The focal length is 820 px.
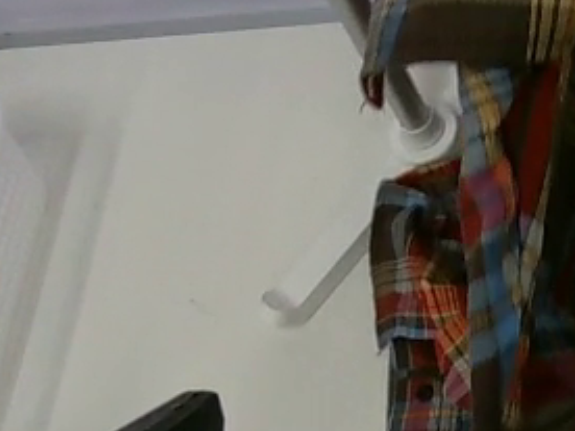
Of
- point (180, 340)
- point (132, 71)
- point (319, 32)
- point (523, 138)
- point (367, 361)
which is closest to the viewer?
point (523, 138)

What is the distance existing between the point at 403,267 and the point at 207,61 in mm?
353

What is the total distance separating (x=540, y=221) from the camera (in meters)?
0.21

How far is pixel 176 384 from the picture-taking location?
66.3 cm

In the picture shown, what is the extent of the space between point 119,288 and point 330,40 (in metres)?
0.29

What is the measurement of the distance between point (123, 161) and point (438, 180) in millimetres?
336

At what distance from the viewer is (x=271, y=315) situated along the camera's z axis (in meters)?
0.63

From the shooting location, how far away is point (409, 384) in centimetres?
55.8

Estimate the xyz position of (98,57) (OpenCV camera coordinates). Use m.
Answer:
(-0.185, -0.158, 0.896)

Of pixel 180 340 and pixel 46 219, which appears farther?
pixel 46 219

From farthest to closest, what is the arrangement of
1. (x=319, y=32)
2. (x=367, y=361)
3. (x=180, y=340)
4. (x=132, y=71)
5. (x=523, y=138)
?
(x=132, y=71) > (x=319, y=32) > (x=180, y=340) > (x=367, y=361) > (x=523, y=138)

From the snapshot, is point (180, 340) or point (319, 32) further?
point (319, 32)

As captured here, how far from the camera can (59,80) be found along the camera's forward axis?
907 mm

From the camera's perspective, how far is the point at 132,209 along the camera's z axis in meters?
0.77

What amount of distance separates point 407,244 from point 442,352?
0.273 feet

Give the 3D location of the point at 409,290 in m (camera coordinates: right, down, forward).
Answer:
(0.082, 0.050, 0.546)

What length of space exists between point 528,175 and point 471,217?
0.061 ft

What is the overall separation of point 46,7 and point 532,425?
32.32 inches

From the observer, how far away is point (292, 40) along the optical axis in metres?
0.78

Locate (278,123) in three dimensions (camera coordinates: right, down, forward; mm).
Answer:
(-5, -79, 740)

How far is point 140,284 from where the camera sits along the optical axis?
728 millimetres

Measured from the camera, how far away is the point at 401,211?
0.58 metres

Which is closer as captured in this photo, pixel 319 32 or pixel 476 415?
pixel 476 415
